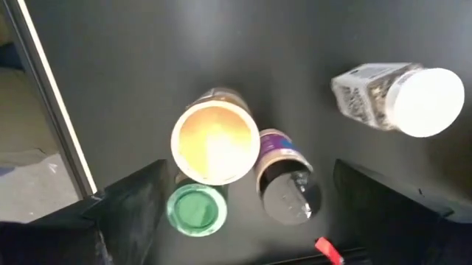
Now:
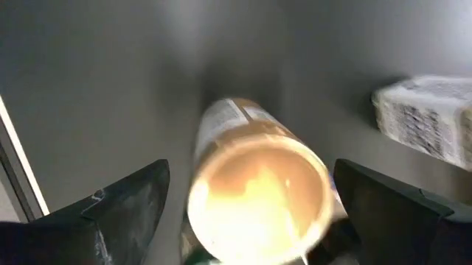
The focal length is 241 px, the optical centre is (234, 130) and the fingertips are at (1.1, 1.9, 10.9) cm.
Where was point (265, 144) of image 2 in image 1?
[213, 106]
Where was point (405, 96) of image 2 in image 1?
[344, 79]
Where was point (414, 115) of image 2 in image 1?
[350, 93]
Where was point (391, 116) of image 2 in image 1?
[340, 96]
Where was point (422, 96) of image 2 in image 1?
[353, 79]
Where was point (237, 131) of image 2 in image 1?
[203, 102]
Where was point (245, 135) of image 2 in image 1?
[205, 103]
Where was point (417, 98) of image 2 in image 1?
[350, 80]
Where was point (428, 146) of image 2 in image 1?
[361, 116]
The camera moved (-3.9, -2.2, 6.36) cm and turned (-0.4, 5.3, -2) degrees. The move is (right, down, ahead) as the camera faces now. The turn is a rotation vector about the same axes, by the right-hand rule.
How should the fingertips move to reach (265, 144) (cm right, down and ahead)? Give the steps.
Same point in image 1: (213, 106)
Lens distortion: small
With the camera's turn undone = (213, 106) rotated by (0.4, -5.3, 2) degrees = (191, 103)
Shift in x = 191 - 265 = -74 px
Pixels from centre = 191 - 234 = -43 px
Depth = (focal length × move right - pixels from centre × move ahead) / shift = (241 × (-3.9) - (-43) × 6.36) / (-74) = (-939.9 - (-273.48)) / (-74) = -666.42 / (-74) = 9.0 cm
Right of the camera = (x - centre x) × depth / focal length = (265 - 234) × 9.0 / 241 = 1.2 cm
Down from the camera = (y - centre y) × depth / focal length = (144 - 130) × 9.0 / 241 = 0.5 cm
Offset = (right, down, depth) - fingertips = (1.2, 0.5, 9.0) - (1.1, 1.9, 10.9) = (0.1, -1.4, -1.9) cm
Would closing now pinch that exact spot? no
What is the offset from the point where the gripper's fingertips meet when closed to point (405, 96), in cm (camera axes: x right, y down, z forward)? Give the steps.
Same point in image 1: (344, 79)
Lens distortion: small
With the camera's turn undone = (344, 79) rotated by (0.4, -5.3, 2) degrees = (320, 83)
Shift in x = 320 - 405 = -85 px
Pixels from centre = 320 - 234 = 86 px
Depth = (focal length × move right - pixels from centre × move ahead) / shift = (241 × (-3.9) - 86 × 6.36) / (-85) = (-939.9 - 546.96) / (-85) = -1486.86 / (-85) = 17.5 cm
Right of the camera ≈ 12.6 cm
Down from the camera ≈ -2.5 cm
Offset = (right, down, depth) - fingertips = (12.6, -2.5, 17.5) - (1.1, 1.9, 10.9) = (11.5, -4.4, 6.6) cm
Would closing now pinch that exact spot? no
